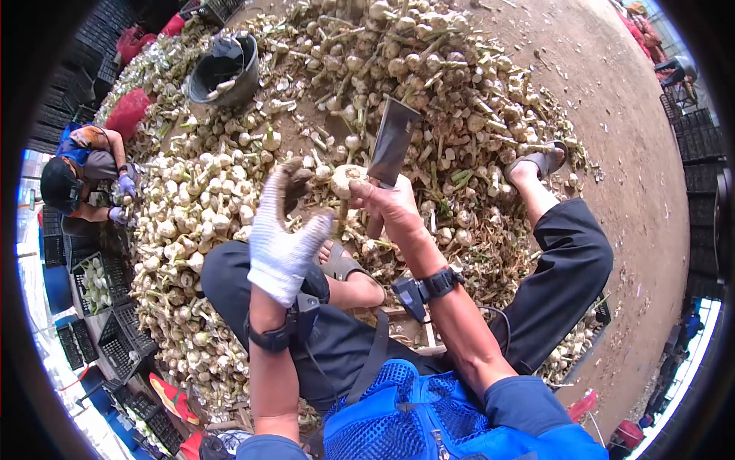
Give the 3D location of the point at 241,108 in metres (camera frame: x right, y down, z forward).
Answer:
(-0.512, -0.460, 0.696)

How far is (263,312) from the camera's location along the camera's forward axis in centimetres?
21.8

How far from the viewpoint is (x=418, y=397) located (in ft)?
1.031

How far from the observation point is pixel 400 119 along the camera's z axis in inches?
11.50

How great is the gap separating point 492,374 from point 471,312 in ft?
0.349

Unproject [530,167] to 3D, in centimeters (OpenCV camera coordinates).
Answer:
(47.4, -19.0, 59.4)

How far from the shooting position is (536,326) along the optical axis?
0.305 m

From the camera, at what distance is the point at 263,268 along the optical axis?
0.713 feet

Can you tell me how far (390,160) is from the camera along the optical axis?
0.334 meters

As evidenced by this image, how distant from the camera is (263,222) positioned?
223 millimetres

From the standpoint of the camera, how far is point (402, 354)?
1.344 ft

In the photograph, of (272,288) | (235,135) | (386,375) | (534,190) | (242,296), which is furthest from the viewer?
(235,135)

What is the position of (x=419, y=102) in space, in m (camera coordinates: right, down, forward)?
(0.113, -0.340, 0.556)

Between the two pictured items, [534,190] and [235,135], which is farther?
[235,135]

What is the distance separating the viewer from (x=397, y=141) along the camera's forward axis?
0.312m

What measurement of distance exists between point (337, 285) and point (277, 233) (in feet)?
1.004

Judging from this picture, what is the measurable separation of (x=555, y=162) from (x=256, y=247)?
83.2cm

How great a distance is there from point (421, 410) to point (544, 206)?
50.2 cm

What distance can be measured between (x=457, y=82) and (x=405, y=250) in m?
0.456

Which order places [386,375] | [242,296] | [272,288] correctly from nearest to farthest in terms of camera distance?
[272,288] < [242,296] < [386,375]

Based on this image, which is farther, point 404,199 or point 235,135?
point 235,135

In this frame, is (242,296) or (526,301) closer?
(242,296)

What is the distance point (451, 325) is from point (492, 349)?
0.271 feet
